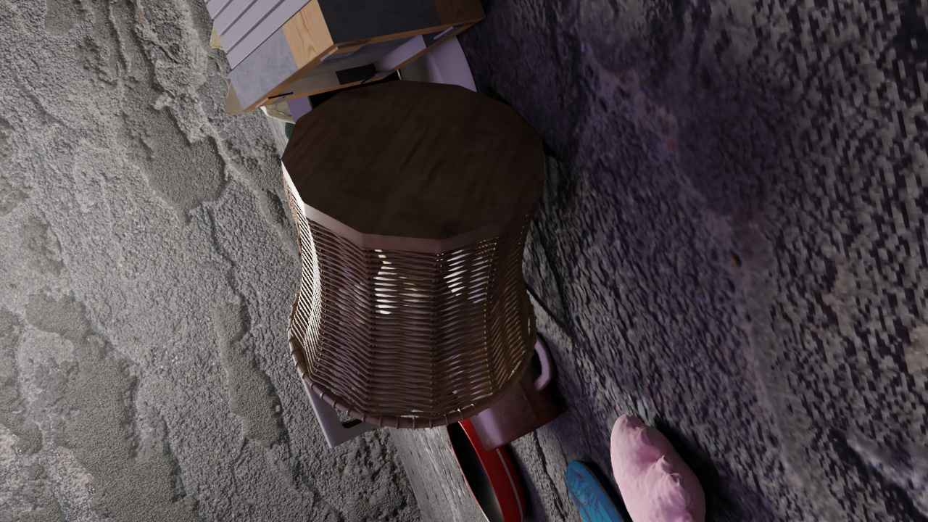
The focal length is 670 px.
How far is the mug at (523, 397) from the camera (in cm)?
68.8
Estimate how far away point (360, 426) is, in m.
0.773
